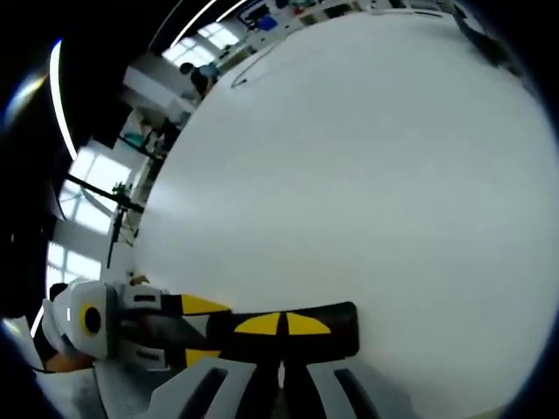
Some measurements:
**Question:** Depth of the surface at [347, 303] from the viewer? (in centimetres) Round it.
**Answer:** Roughly 11 cm from the viewpoint.

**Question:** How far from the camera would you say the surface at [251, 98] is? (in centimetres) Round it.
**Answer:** It's 36 cm away.

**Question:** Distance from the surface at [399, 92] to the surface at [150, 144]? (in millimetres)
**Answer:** Close to 2497 mm.

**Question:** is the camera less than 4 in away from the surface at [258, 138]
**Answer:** no

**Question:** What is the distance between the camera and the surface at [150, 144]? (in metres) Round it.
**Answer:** Somewhere near 1.71 m.

